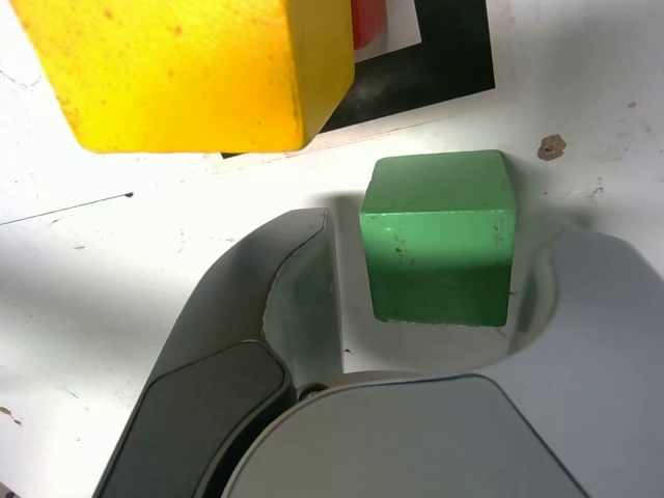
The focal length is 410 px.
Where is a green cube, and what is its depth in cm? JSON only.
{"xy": [439, 212], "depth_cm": 10.4}
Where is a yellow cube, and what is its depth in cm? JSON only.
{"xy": [148, 75], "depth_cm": 5.7}
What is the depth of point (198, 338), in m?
0.078
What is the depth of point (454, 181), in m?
0.116
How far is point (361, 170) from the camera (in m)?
0.145
